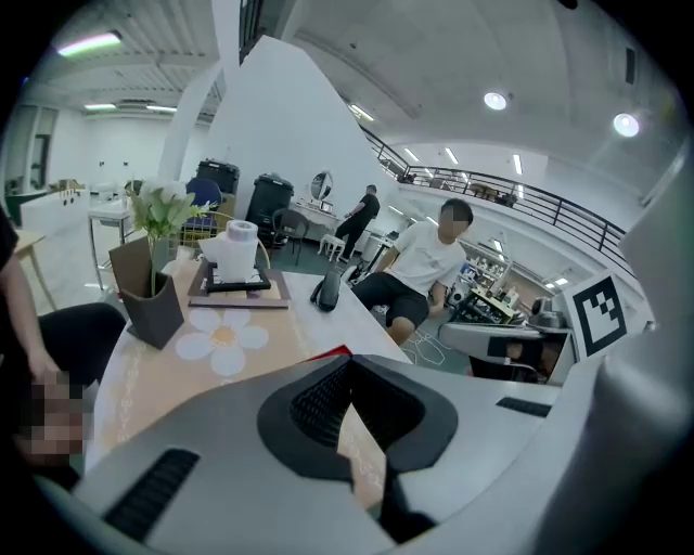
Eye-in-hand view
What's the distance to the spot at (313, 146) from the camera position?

The camera is 240.6 cm from the spot at (313, 146).

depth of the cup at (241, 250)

About 31.5 cm.

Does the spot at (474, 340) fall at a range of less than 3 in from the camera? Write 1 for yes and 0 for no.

0

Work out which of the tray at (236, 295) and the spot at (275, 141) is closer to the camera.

The tray at (236, 295) is nearer the lens.

